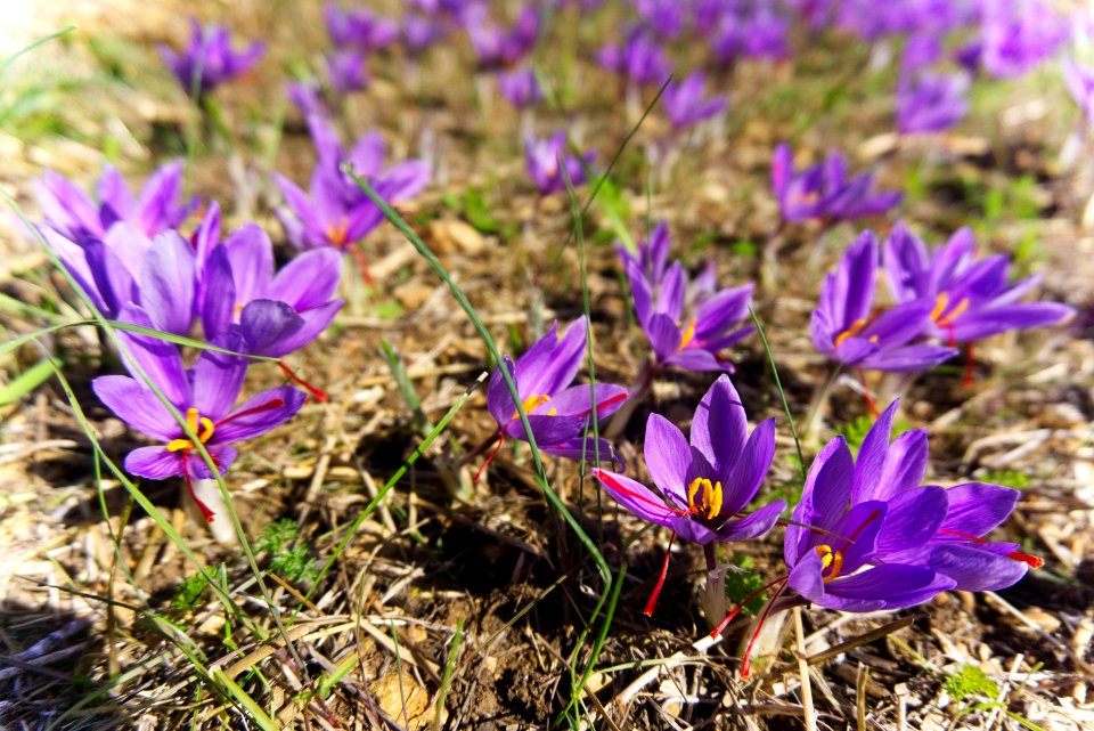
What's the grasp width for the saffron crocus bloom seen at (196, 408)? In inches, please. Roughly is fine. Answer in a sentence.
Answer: The real-world width of the saffron crocus bloom seen at (196, 408) is close to 2in.
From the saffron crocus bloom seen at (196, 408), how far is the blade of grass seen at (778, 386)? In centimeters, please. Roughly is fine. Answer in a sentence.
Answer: The distance separating the saffron crocus bloom seen at (196, 408) and the blade of grass seen at (778, 386) is roughly 15cm.
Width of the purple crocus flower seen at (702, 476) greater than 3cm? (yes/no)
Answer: yes
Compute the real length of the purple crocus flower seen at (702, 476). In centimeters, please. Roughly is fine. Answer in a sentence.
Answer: The longest measurement of the purple crocus flower seen at (702, 476) is around 6cm.
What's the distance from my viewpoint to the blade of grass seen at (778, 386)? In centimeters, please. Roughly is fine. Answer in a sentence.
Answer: The blade of grass seen at (778, 386) lies at roughly 21cm from the camera.
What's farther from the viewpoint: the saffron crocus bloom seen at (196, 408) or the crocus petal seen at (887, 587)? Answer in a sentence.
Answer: From the camera's viewpoint, the farther of the saffron crocus bloom seen at (196, 408) and the crocus petal seen at (887, 587) is the saffron crocus bloom.
